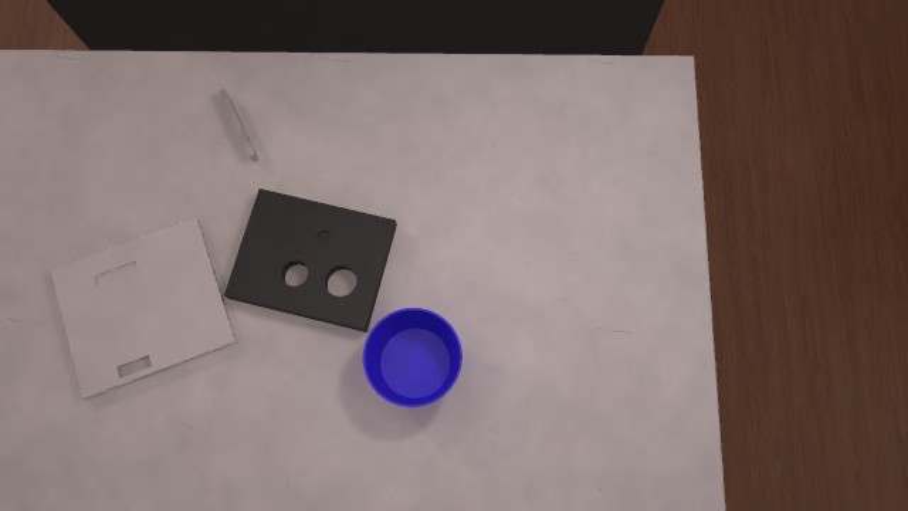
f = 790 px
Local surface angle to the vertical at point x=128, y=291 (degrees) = 90°
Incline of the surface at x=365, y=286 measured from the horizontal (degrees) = 0°
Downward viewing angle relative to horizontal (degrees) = 74°
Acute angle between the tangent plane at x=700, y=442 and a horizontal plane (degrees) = 0°
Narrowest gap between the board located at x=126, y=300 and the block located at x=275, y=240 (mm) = 6 millimetres
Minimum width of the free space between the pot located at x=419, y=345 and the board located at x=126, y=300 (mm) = 175 millimetres
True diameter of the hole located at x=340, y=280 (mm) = 41 millimetres
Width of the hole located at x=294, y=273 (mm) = 34 millimetres
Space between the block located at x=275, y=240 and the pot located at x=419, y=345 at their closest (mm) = 21 millimetres
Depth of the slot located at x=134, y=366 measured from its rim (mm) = 10 millimetres
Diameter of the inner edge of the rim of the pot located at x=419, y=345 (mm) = 115 millimetres
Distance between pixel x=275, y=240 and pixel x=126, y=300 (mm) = 206 millimetres
